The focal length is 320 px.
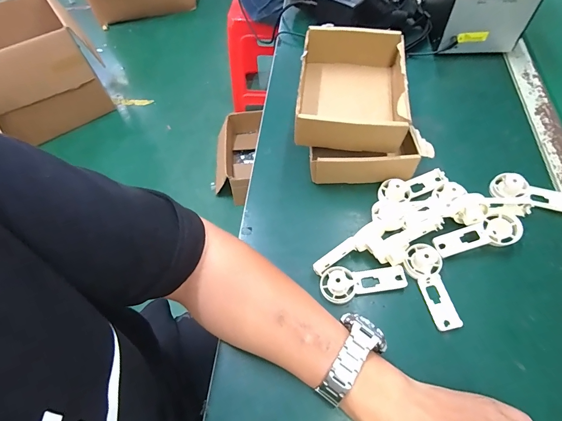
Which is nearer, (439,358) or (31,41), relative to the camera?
(439,358)

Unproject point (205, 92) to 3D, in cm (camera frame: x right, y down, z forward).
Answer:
(-38.9, -61.1, 163.8)

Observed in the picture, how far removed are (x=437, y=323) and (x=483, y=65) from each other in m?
0.456

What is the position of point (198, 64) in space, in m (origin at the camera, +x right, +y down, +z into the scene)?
(-0.466, -0.823, 1.787)

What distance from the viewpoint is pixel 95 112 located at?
4.959ft

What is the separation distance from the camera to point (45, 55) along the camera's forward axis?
126.5 centimetres

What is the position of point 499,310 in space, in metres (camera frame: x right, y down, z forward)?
(0.234, 0.107, 0.339)

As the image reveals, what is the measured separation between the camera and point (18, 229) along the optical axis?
0.181m

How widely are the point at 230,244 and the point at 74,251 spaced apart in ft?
0.509

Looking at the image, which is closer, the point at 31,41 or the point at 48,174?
the point at 48,174

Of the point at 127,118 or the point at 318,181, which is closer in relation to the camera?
the point at 318,181

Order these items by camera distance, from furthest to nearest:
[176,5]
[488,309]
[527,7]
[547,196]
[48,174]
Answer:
[176,5] → [527,7] → [547,196] → [488,309] → [48,174]

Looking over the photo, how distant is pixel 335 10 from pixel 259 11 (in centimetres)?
64.5

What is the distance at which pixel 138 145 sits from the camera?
4.798ft

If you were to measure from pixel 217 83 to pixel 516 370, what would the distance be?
65.97 inches

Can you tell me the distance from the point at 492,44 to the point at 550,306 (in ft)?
1.414

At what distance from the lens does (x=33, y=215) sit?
19.0cm

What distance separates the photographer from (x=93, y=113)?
4.958 ft

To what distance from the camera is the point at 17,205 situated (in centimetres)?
18.3

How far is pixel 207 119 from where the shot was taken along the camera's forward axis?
4.994 feet

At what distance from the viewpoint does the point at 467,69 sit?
1.781 feet

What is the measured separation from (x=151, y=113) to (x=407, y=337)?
5.153ft

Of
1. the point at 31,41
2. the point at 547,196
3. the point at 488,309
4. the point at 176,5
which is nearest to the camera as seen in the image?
the point at 488,309
